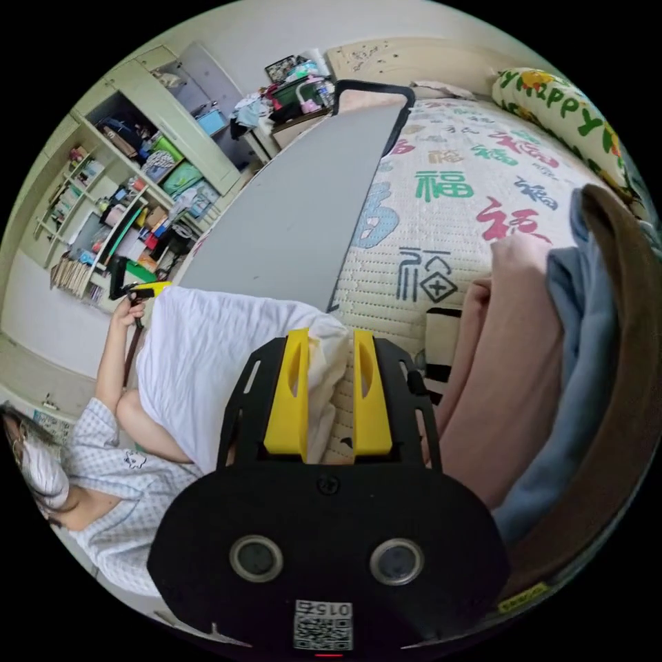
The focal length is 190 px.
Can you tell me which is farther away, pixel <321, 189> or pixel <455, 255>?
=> pixel <321, 189>
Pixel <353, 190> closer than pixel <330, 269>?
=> nope
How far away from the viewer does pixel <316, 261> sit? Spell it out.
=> twenty-eight centimetres
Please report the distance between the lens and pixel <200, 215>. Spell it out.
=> one hundred seventy-six centimetres
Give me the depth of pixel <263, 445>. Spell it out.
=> six centimetres
